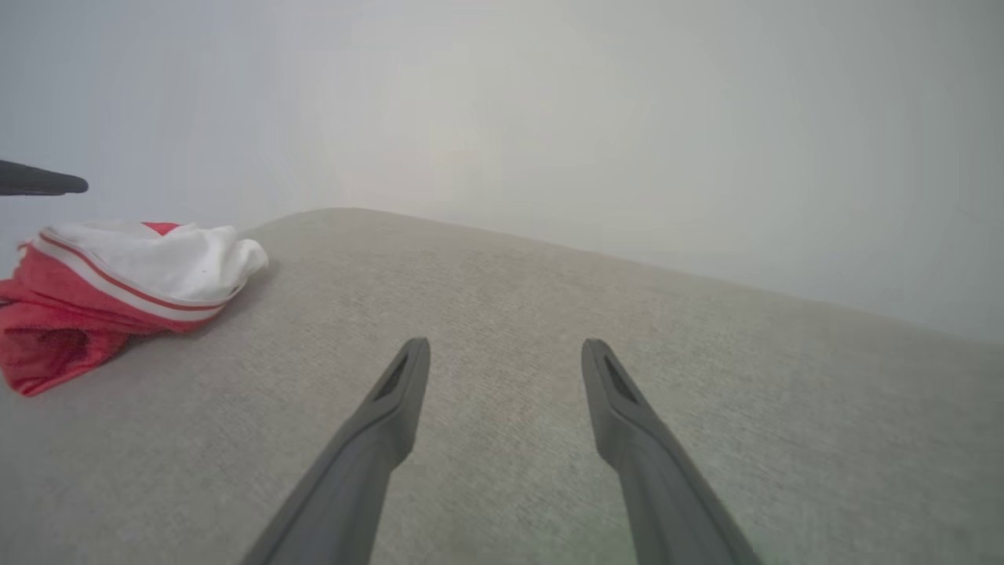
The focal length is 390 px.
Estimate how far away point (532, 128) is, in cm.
45.5
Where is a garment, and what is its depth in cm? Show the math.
Location: (118, 290)
Endpoints: (96, 223), (142, 336)
Size in the image = sqrt((142 - 96)^2 + (336 - 223)^2) = 122 px
True size ≈ 7.9 cm
Depth = focal length * true size / size in the image = 390 * 7.9 / 122 = 25.3 cm
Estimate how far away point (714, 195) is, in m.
0.403
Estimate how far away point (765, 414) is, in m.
0.176
